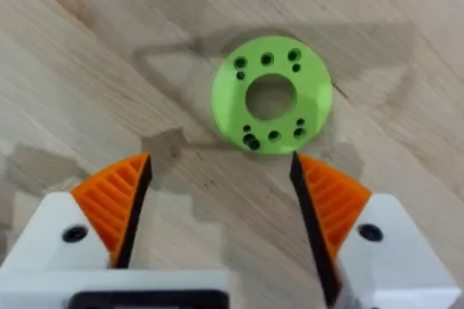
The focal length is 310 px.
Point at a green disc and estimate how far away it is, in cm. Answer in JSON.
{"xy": [270, 55], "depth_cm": 22.8}
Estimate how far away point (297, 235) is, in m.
0.283
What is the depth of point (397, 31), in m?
0.233
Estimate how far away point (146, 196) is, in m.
0.280
